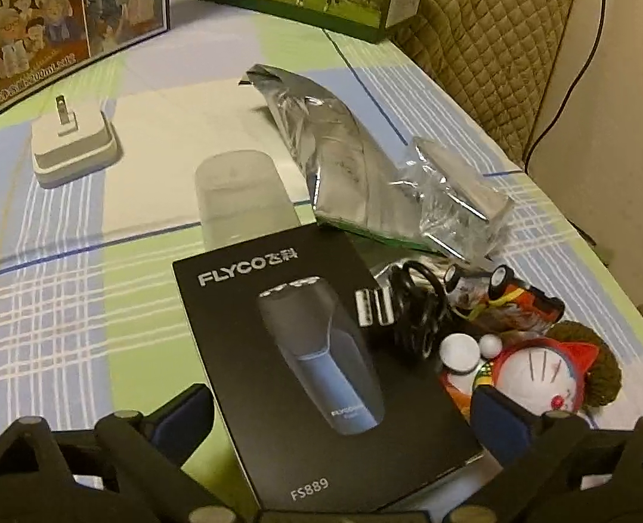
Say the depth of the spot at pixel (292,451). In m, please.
Its depth is about 0.130 meters.
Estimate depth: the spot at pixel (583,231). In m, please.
0.795 meters or so.
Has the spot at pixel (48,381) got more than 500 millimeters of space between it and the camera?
No.
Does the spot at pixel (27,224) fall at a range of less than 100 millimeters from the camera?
No.
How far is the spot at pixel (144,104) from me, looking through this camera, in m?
Estimated at 0.340 meters.
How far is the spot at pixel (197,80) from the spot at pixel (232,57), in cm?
Roughly 5.9 centimeters in a straight line.
